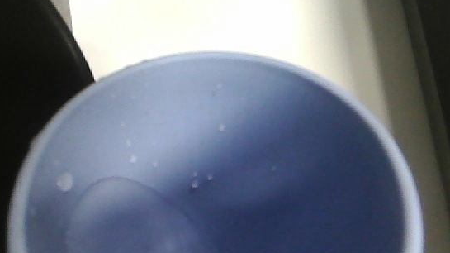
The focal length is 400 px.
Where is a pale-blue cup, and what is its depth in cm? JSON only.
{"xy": [213, 200], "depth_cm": 13.2}
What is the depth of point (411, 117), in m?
0.32
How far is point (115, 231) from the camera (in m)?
0.10
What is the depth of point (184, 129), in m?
0.13
